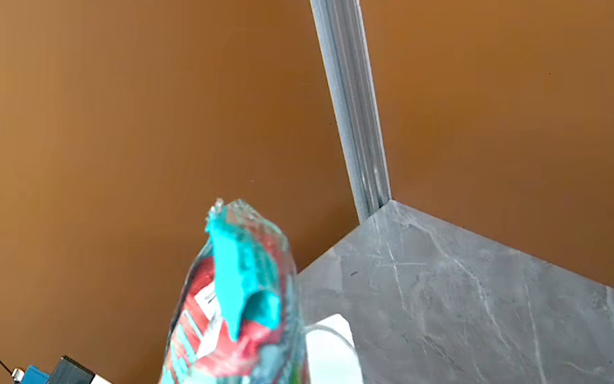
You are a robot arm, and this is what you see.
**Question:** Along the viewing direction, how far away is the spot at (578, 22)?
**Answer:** That's 53.1 cm.

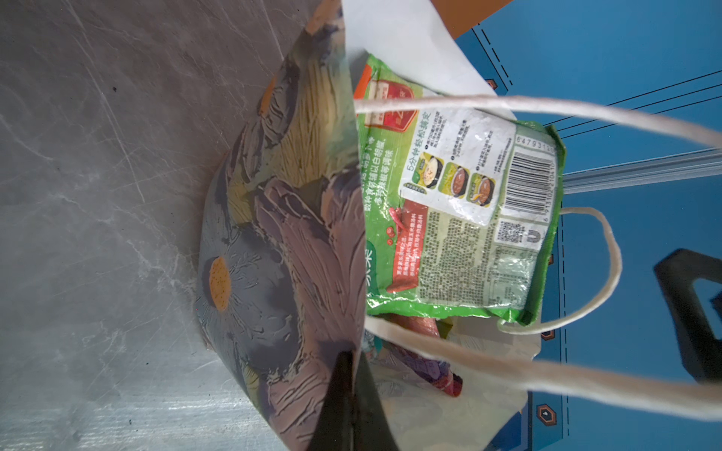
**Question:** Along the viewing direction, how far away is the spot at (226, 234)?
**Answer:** That's 16.4 cm.

